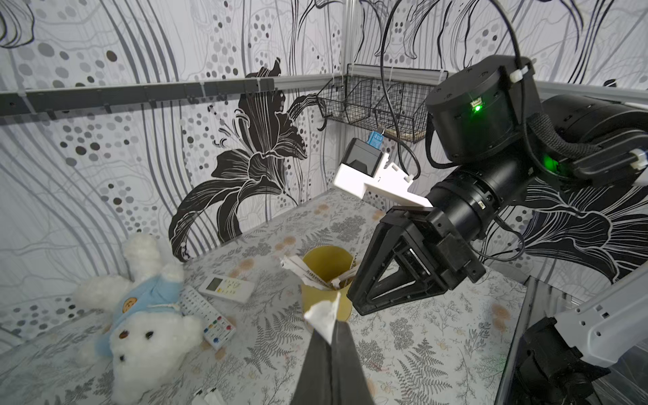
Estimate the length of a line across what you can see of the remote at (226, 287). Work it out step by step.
Actual size ≈ 12.8 cm
Opposite edges: (203, 282), (251, 293)
Apparent size = √((251 - 203)² + (293 - 282)²) = 49 px
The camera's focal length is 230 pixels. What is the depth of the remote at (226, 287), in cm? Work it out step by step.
Depth = focal length × actual size / apparent size = 230 × 12.8 / 49 = 60.1 cm
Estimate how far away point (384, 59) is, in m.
0.73
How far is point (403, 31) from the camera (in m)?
0.67
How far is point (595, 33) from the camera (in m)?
0.44
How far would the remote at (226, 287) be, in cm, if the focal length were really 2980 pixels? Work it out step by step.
Depth = focal length × actual size / apparent size = 2980 × 12.8 / 49 = 778.4 cm
